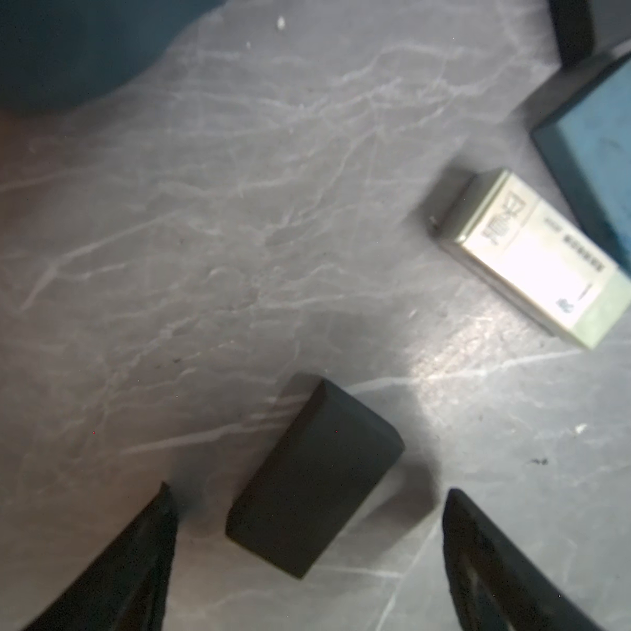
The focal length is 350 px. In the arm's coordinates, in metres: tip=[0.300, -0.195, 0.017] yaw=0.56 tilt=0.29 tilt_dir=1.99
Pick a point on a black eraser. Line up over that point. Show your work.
Black eraser: at (332, 456)
Where the gripper would land: (312, 509)
Gap right in the picture ≈ 0.004 m
Gap up in the picture ≈ 0.018 m
Picture right, in the arm's axes = (cos(yaw), sin(yaw)) = (cos(0.56), sin(0.56)) = (0.847, 0.531)
Picture up, in the arm's axes = (-sin(yaw), cos(yaw)) = (-0.531, 0.847)
Move = gap right · picture right + gap up · picture up = 0.004 · (0.847, 0.531) + 0.018 · (-0.531, 0.847) = (-0.006, 0.017) m
New position = tip + move = (0.300, -0.195) + (-0.006, 0.017) = (0.294, -0.178) m
Length of the move = √((-0.006)² + 0.017²) = 0.018 m
Lined up to begin with (within 0.02 m)? 0.018 < 0.02, so yes
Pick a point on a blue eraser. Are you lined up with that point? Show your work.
Blue eraser: at (623, 148)
Where the gripper would land: (312, 509)
Gap right in the picture ≈ 0.066 m
Gap up in the picture ≈ 0.084 m
Picture right, in the arm's axes = (cos(yaw), sin(yaw)) = (cos(0.56), sin(0.56)) = (0.847, 0.531)
Picture up, in the arm's axes = (-sin(yaw), cos(yaw)) = (-0.531, 0.847)
Move = gap right · picture right + gap up · picture up = 0.066 · (0.847, 0.531) + 0.084 · (-0.531, 0.847) = (0.011, 0.106) m
New position = tip + move = (0.300, -0.195) + (0.011, 0.106) = (0.311, -0.089) m
Length of the move = √(0.011² + 0.106²) = 0.107 m
Lined up (within 0.02 m)? 0.107 ≥ 0.02, so no
